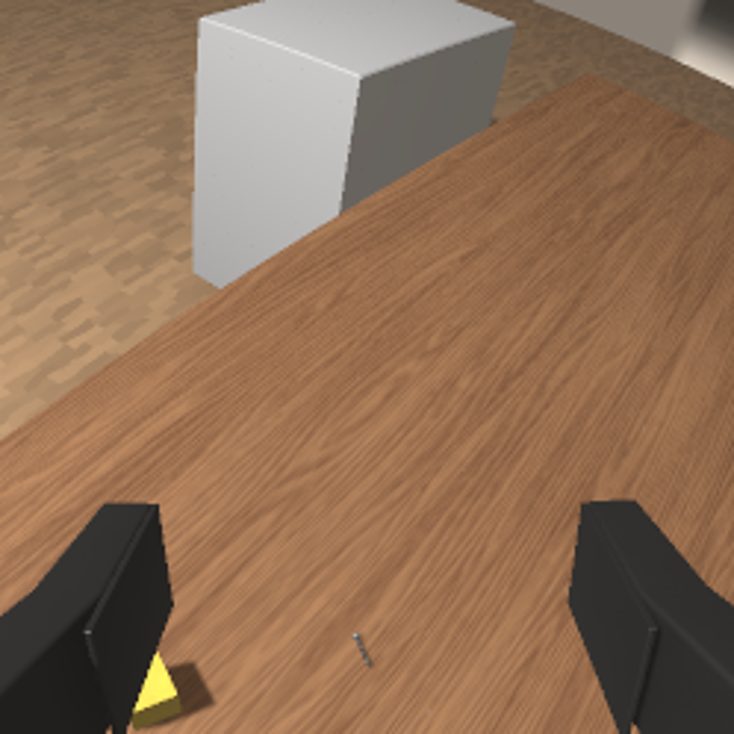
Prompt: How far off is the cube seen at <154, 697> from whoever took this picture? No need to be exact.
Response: 40 cm

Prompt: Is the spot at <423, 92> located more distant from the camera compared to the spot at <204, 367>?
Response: Yes

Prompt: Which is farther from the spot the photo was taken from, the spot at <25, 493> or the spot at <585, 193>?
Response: The spot at <585, 193>

